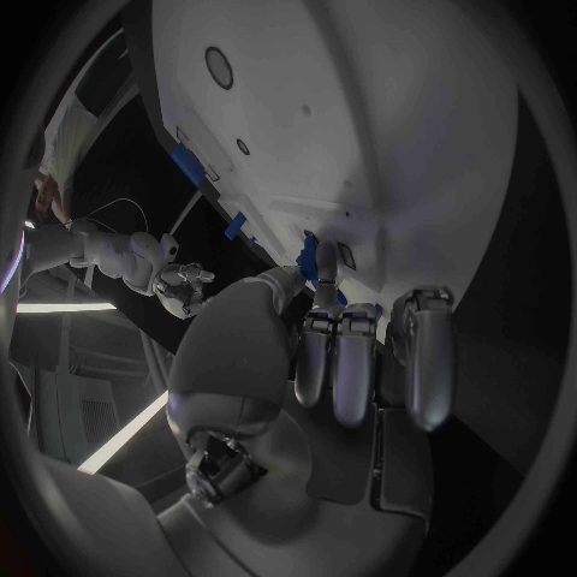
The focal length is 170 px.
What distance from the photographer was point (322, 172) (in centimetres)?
6.9

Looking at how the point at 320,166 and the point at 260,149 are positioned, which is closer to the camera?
the point at 320,166

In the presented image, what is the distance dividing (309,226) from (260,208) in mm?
105

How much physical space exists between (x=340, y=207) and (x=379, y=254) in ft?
0.106

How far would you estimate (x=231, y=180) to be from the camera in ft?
0.645

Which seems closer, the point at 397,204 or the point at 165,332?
the point at 397,204

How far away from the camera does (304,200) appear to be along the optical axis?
0.115 meters

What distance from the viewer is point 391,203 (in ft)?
0.204

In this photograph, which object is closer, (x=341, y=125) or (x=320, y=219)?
(x=341, y=125)

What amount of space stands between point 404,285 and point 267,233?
7.56 inches

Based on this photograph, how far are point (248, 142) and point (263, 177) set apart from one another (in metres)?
0.027

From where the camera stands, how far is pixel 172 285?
33.5cm

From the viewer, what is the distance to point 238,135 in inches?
3.47

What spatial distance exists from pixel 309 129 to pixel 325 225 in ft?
0.184

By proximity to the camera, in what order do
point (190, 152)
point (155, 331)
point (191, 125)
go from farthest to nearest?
point (155, 331)
point (190, 152)
point (191, 125)

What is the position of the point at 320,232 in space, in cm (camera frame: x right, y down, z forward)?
(2.2, -3.4, 11.8)

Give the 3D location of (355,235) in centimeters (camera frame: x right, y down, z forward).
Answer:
(3.7, -2.6, 8.8)

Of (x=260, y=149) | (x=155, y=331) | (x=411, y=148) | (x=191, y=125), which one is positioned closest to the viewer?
(x=411, y=148)

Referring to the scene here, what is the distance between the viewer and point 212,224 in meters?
1.033

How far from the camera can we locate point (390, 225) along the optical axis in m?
0.071

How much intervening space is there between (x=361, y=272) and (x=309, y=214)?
0.050 meters

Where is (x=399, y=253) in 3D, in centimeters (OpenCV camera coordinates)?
(6.1, -1.7, 7.9)

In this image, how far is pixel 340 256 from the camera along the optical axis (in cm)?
12.0
